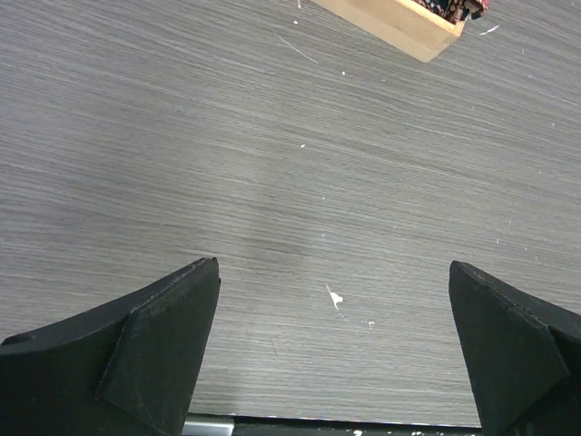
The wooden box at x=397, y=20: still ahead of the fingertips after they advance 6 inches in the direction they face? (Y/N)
Y

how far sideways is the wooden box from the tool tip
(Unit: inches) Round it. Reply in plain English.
To line the gripper up with the wooden box, it needs to move 2 inches right.

